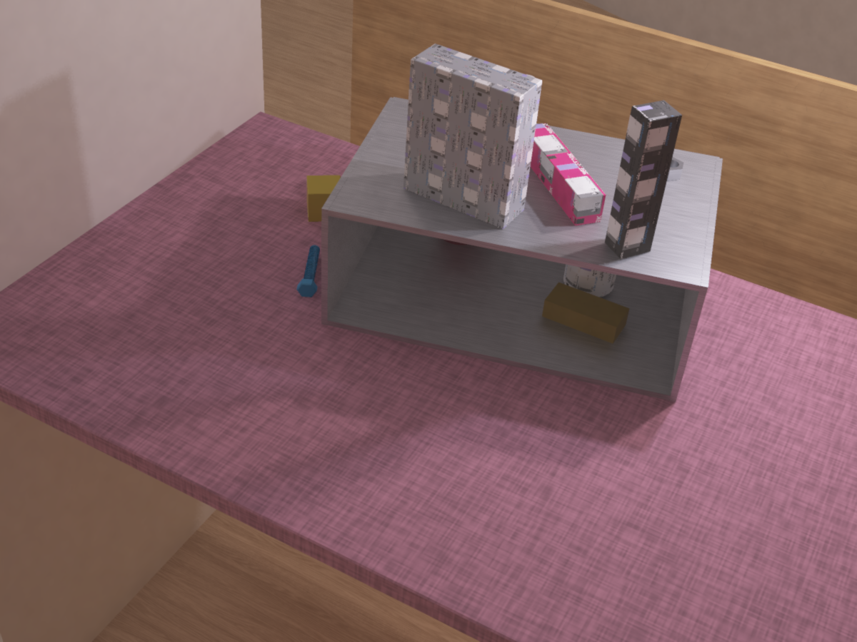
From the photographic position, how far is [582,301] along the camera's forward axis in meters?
1.57

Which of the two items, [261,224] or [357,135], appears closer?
[261,224]

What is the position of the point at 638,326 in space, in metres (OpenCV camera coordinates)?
(0.296, 0.008, 1.579)

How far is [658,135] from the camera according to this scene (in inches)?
50.50

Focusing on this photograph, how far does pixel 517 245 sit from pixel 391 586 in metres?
0.45

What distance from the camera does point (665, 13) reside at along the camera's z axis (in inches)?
169.29

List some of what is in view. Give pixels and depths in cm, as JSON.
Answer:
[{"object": "box", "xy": [470, 134], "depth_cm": 137.0}]

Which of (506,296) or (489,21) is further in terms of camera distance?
(489,21)

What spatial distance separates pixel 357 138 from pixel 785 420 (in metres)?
1.22

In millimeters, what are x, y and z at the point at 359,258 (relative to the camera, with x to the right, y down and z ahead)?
(-102, -92, 1656)

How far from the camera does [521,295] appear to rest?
1.62 m

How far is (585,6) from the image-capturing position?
452.7 cm

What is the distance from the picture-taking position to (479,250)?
1695 mm

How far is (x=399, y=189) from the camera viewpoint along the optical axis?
147.7 centimetres

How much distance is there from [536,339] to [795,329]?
384mm

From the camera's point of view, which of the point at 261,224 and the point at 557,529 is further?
the point at 261,224

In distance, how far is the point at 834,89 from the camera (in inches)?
71.60

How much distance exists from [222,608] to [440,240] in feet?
3.12
